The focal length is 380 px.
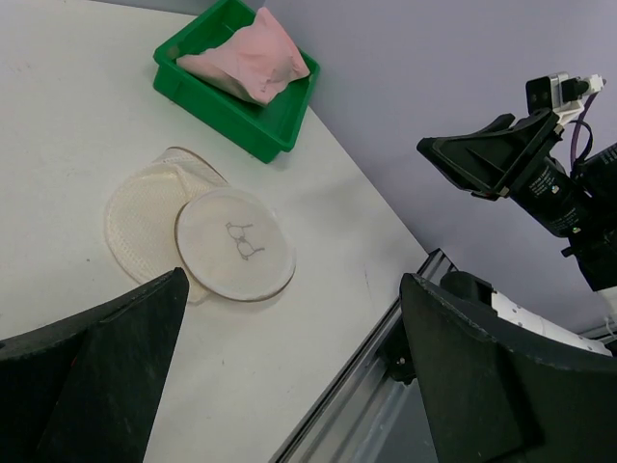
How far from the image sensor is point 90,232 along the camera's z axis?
40.1 centimetres

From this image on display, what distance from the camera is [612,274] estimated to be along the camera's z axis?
41.4 centimetres

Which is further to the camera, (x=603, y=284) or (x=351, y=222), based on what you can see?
(x=351, y=222)

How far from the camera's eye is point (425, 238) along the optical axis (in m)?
0.87

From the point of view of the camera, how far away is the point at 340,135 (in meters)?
0.90

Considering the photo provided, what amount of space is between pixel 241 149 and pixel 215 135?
0.05 meters

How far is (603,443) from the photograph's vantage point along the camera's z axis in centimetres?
5.2

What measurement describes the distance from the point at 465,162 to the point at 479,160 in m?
0.02

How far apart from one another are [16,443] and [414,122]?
2.724 feet

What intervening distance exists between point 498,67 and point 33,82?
2.405ft

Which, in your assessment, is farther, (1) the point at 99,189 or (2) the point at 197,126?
(2) the point at 197,126

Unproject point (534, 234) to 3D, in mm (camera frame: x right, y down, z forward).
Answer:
(454, 2, 748)

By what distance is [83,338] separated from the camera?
8.3cm

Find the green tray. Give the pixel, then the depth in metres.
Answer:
[227,106], 0.570 metres

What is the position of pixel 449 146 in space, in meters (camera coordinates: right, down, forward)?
(0.149, -0.092, 0.392)

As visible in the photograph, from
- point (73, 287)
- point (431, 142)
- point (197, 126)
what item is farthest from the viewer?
point (197, 126)

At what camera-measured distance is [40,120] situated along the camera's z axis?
436 millimetres

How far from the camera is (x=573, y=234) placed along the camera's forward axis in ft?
1.40
